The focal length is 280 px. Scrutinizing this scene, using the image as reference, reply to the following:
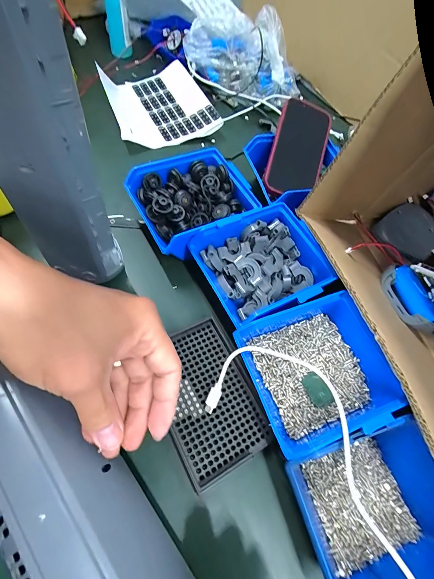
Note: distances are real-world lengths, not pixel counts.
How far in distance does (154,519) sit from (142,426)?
0.201 feet

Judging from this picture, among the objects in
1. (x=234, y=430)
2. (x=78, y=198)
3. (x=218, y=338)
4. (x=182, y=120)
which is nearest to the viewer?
(x=78, y=198)

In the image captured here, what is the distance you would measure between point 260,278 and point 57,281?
0.224 metres

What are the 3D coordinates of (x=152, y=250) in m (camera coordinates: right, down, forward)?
(-0.084, -0.049, 0.361)

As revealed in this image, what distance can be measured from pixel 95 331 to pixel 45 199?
0.123 meters

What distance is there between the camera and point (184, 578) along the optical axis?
0.588 ft

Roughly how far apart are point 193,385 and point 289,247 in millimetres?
196

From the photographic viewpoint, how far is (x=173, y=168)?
0.355m

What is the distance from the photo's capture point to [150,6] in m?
0.574

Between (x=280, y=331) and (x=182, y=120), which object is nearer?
(x=280, y=331)

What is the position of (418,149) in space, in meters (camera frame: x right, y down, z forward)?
(0.218, -0.151, 0.308)

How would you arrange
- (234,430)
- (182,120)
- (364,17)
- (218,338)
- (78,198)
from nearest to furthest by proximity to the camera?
1. (78,198)
2. (234,430)
3. (218,338)
4. (182,120)
5. (364,17)

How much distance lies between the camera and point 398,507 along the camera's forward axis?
0.838 feet

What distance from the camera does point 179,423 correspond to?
25.5 centimetres

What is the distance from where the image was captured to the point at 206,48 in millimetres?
530

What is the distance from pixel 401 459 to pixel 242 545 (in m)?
0.168

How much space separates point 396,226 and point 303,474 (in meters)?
0.329

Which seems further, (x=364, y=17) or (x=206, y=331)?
(x=364, y=17)

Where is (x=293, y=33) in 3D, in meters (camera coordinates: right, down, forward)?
(0.215, -0.718, 0.798)

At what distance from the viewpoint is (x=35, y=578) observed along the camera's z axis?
149mm

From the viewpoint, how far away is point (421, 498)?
254mm

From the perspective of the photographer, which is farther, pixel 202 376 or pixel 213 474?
pixel 202 376

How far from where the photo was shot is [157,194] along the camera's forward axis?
1.123ft
